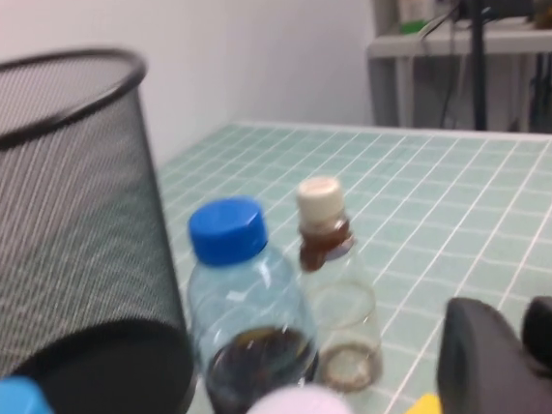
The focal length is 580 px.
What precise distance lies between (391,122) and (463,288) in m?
1.087

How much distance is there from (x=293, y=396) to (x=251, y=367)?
0.134 meters

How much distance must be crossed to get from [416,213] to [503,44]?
0.702 m

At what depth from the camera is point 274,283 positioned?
0.309m

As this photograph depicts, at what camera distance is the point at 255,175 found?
84.0 centimetres

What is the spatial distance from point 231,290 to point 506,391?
0.237m

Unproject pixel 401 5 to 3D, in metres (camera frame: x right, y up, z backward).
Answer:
(0.296, 0.475, -1.391)

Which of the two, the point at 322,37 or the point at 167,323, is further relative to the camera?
the point at 322,37

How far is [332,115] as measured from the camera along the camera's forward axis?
4.371 feet

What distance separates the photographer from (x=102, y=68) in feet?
1.485

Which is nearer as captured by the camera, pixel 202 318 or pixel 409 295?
pixel 202 318

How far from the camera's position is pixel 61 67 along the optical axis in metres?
0.463

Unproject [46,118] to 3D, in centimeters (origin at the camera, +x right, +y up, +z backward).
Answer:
(-11.8, 4.6, -30.5)

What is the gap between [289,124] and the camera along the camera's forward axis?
0.993m

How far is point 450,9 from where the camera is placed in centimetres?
142.4

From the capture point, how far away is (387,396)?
0.435 metres

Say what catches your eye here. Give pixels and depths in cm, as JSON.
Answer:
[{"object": "cap", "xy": [322, 201], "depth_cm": 38.5}]

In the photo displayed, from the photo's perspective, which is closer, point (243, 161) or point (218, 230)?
point (218, 230)
